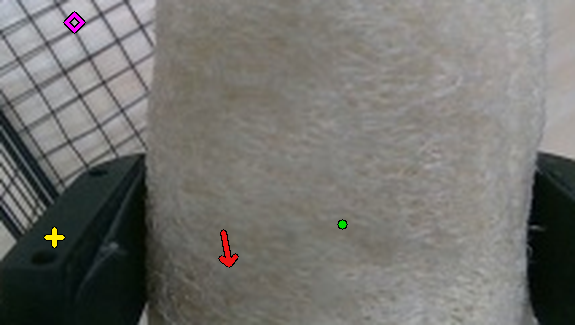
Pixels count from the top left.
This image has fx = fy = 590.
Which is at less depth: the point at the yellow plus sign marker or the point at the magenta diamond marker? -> point at the yellow plus sign marker
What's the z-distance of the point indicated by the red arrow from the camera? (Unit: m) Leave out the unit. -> 0.077
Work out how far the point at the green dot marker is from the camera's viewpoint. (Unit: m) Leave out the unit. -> 0.073
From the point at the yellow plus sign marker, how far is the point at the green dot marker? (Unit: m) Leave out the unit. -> 0.036
